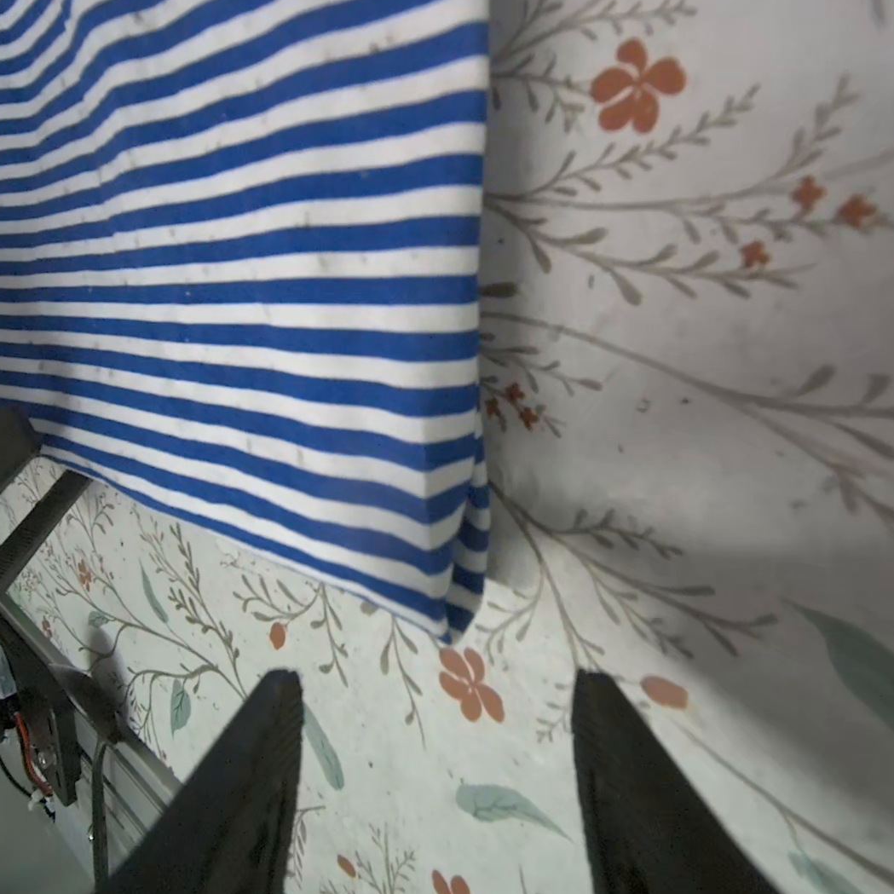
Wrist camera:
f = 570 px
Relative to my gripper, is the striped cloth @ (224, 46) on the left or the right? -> Left, as far as I can tell.
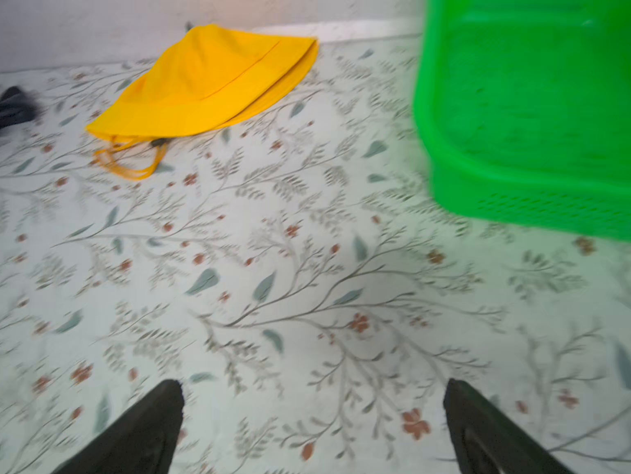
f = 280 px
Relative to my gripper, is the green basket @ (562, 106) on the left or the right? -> Right, as far as I can tell.
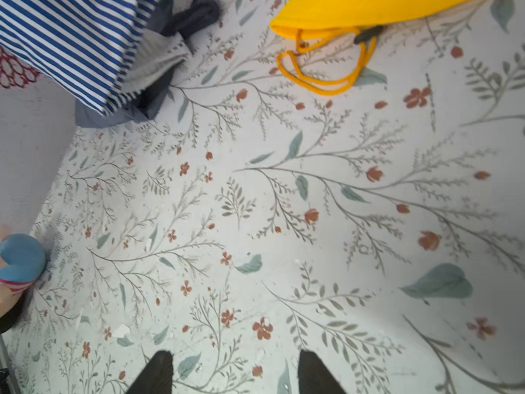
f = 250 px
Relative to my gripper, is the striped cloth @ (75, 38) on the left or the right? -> Left, as far as I can tell.
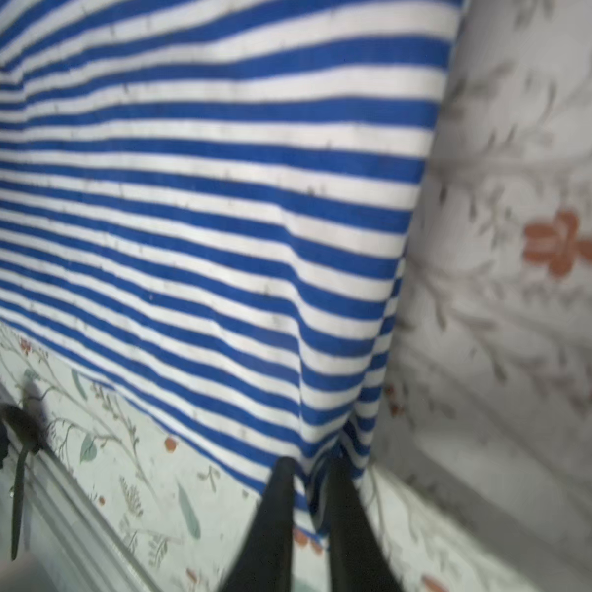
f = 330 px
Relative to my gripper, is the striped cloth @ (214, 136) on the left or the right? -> Left, as far as I can tell.
